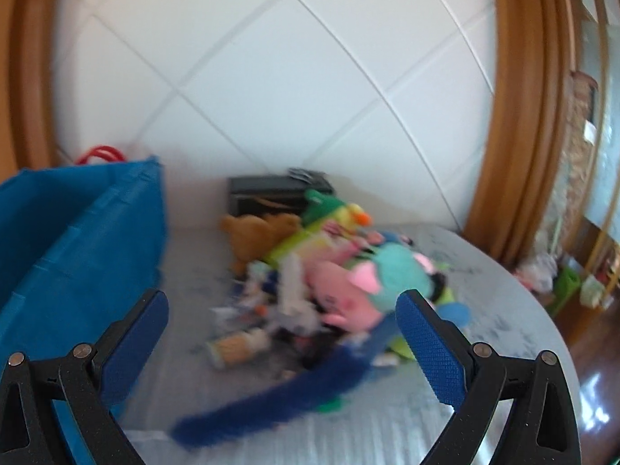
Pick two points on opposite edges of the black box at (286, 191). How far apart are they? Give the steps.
Real span ~ 27.2 cm
Opposite edges: (229, 193), (334, 191)
Span in pixels = sqrt((334 - 229)**2 + (193 - 191)**2) = 105 px
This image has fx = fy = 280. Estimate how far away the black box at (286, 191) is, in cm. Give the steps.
Distance from the camera = focal length * real span / span in pixels = 280 * 27.2 / 105 = 72.5 cm
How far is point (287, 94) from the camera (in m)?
0.708
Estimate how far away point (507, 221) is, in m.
0.820
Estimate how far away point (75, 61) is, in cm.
55.8
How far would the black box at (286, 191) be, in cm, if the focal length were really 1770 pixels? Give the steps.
Distance from the camera = focal length * real span / span in pixels = 1770 * 27.2 / 105 = 458.5 cm
